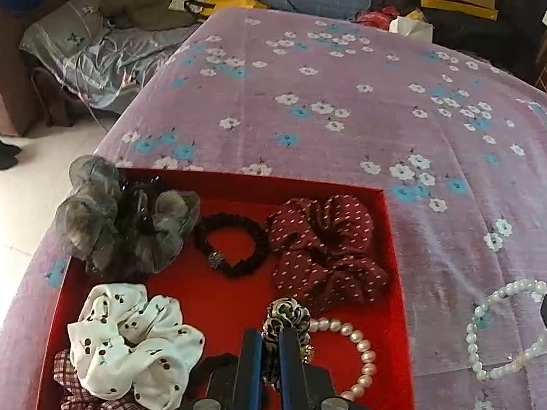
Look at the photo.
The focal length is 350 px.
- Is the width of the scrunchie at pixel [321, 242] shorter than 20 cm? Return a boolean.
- true
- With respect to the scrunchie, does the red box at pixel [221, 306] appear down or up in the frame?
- down
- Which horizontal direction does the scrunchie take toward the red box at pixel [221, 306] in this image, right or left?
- left
